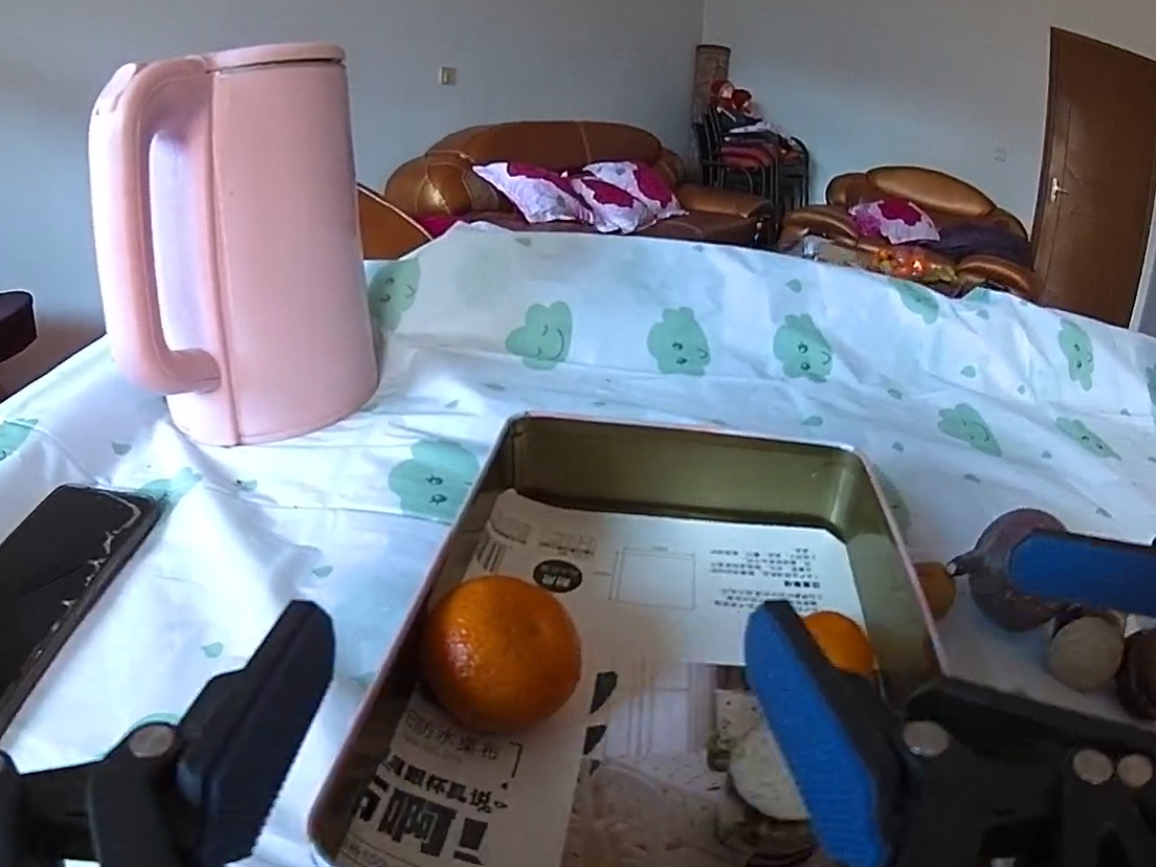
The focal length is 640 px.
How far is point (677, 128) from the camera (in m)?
4.090
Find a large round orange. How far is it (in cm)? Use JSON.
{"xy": [501, 651], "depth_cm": 16.2}
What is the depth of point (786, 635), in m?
0.097
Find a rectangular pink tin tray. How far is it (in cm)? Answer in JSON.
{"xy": [692, 447], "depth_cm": 25.8}
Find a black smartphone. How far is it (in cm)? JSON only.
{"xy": [27, 615], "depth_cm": 18.9}
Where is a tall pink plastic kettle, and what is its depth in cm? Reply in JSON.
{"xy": [231, 243], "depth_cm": 28.4}
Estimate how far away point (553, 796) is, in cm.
15.9
